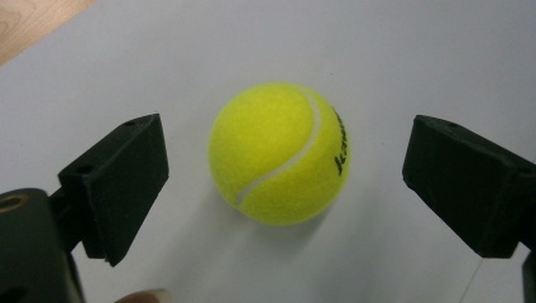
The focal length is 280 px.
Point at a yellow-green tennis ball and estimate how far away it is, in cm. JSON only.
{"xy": [280, 148], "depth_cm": 10.0}
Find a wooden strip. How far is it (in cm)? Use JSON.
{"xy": [30, 17], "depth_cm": 21.5}
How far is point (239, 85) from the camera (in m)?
0.179
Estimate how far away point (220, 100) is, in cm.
17.4
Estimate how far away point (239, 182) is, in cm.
10.6
